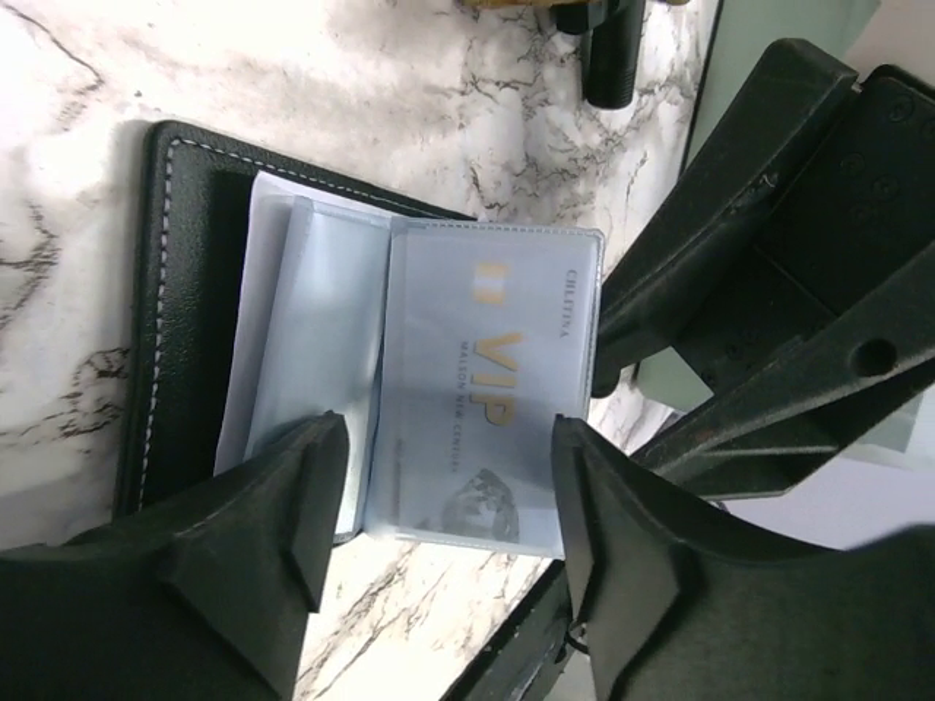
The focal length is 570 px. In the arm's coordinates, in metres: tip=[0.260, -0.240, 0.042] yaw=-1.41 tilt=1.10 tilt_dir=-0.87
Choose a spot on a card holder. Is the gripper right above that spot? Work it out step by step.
Card holder: at (199, 171)
Going straight down, the gripper lands at: (397, 414)
Gap right in the image ≈ -0.041 m
Gap up in the image ≈ 0.066 m
Image right, in the arm's axes = (cos(yaw), sin(yaw)) = (cos(-1.41), sin(-1.41)) = (0.160, -0.987)
Image up, in the arm's axes = (-sin(yaw), cos(yaw)) = (0.987, 0.160)
Move = gap right · image right + gap up · image up = -0.041 · (0.160, -0.987) + 0.066 · (0.987, 0.160) = (0.059, 0.051) m
Goal = tip + move = (0.260, -0.240) + (0.059, 0.051) = (0.319, -0.189) m
Length of the move = √(0.059² + 0.051²) = 0.078 m
Lined up (within 0.02 m)? 0.078 ≥ 0.02, so no
